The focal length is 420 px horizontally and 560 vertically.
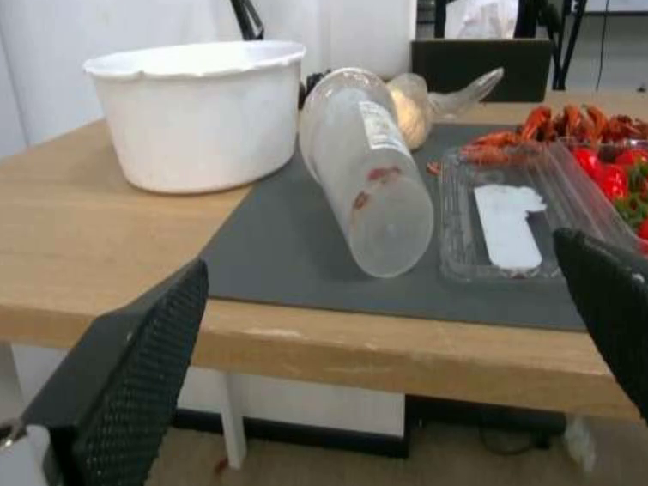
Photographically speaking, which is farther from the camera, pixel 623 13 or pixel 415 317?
pixel 623 13

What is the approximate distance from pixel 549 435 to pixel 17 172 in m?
1.254

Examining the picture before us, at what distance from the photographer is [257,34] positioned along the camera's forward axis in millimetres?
694

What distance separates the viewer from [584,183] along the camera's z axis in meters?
0.306

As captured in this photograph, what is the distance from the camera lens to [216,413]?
4.071ft

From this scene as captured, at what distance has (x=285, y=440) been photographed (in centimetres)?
119.5

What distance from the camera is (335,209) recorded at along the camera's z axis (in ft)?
0.952

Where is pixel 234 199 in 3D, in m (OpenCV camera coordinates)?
(-0.085, -0.031, 0.405)

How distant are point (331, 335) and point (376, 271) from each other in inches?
2.15

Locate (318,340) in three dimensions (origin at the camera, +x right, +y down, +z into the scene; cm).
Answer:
(-0.2, 4.0, 23.5)

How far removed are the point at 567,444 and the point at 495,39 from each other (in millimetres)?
895

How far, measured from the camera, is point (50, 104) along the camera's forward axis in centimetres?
99.6

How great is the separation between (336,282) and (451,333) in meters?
0.080

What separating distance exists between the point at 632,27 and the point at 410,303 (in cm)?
286.8

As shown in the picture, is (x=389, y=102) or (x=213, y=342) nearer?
(x=213, y=342)

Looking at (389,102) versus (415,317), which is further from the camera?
(389,102)

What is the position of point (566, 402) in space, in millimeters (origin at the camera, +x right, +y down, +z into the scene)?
(124, 61, 208)

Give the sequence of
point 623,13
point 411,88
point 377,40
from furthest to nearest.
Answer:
1. point 623,13
2. point 377,40
3. point 411,88

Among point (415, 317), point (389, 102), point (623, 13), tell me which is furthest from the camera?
point (623, 13)

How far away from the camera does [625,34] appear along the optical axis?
2.327 m

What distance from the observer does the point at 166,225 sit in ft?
1.206

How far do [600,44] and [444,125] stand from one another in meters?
2.454

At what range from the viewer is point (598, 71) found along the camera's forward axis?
2430mm
